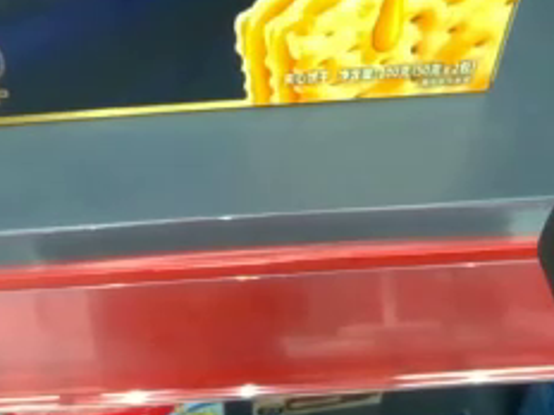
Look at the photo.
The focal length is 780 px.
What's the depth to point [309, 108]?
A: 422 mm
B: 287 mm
B
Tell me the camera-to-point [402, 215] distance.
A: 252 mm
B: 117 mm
A
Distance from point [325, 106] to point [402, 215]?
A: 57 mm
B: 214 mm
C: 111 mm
A
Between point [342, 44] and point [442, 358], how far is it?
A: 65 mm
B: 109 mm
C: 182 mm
B
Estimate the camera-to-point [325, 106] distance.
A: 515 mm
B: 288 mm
B
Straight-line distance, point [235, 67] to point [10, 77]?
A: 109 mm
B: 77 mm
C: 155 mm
B
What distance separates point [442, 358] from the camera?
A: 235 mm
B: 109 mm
A
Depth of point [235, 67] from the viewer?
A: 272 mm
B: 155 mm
A
